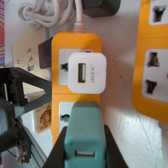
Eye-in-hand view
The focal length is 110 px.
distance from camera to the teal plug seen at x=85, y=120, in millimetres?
Somewhere near 85 mm.
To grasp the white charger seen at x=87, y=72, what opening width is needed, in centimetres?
I'd estimate 3.3 cm.
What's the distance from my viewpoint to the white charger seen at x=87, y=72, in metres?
Roughly 0.095 m.
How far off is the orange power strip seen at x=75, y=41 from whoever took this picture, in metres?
Roughly 0.113 m from the viewpoint.
